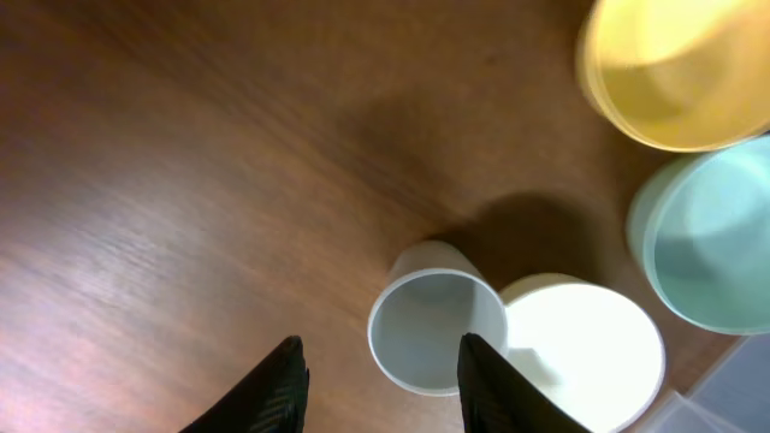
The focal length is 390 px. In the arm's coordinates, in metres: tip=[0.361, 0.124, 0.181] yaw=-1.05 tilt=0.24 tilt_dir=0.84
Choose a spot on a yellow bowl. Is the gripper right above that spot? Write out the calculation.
Yellow bowl: pixel (675, 53)
Spot straight below the gripper: (405, 204)
Gap right in the picture ≈ 0.168 m
Gap up in the picture ≈ 0.103 m
Picture right, in the arm's axes = (cos(yaw), sin(yaw)) = (cos(-1.05), sin(-1.05)) = (0.498, -0.867)
Picture up, in the arm's axes = (-sin(yaw), cos(yaw)) = (0.867, 0.498)
Move = gap right × picture right + gap up × picture up = 0.168 × (0.498, -0.867) + 0.103 × (0.867, 0.498) = (0.173, -0.094) m
Goal = tip + move = (0.361, 0.124) + (0.173, -0.094) = (0.534, 0.030) m
Length of the move = √(0.173² + (-0.094)²) = 0.197 m
Lined up (within 0.02 m)? 0.197 ≥ 0.02, so no
